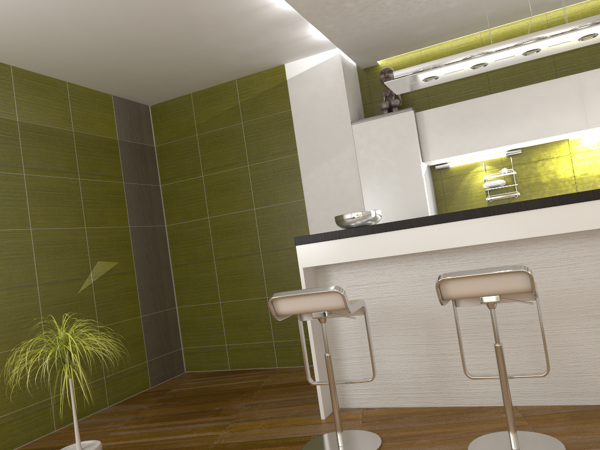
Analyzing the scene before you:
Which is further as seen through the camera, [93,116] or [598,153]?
[93,116]

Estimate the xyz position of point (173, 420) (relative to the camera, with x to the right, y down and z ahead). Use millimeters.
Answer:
(-886, 1369, 3629)

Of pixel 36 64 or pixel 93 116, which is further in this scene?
pixel 93 116

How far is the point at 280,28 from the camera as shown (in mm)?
3984

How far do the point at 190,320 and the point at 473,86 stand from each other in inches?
136

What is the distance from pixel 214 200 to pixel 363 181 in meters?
1.52

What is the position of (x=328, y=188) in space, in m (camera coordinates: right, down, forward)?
(0.25, -0.32, 4.60)

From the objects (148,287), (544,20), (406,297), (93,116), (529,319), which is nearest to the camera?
(529,319)

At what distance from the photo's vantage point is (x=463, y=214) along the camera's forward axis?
2841 millimetres

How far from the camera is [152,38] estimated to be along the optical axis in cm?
384

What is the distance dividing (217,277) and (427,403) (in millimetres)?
2557

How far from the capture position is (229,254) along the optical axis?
16.5ft

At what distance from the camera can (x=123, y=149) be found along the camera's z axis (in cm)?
492

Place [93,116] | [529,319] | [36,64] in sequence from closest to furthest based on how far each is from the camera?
[529,319] → [36,64] → [93,116]

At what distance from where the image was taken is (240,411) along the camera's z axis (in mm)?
3629

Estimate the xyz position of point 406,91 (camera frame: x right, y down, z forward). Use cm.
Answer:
(71, -88, 343)

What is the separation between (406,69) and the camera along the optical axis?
10.6ft

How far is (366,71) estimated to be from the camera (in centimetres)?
493

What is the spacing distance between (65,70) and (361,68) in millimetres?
2593

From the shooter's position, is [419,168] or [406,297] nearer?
[406,297]

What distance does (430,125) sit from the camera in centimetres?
436

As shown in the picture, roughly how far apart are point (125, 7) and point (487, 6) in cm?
262

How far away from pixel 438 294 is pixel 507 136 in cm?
233
